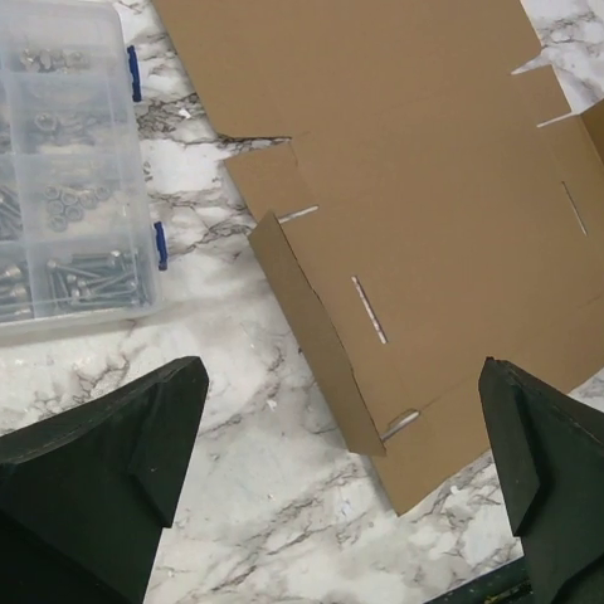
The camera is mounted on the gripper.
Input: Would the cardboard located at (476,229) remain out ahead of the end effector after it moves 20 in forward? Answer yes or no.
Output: no
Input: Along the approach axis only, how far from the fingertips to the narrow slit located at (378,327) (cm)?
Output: roughly 16.2 cm
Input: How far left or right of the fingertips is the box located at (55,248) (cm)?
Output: left by 17.8 cm
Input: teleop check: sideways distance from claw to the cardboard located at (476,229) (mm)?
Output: right by 109 mm
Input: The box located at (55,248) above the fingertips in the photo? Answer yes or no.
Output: yes
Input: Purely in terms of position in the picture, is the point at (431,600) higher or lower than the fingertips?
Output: lower
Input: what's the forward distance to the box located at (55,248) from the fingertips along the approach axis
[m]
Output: roughly 0.135 m
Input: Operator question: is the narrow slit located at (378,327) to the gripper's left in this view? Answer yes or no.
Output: no
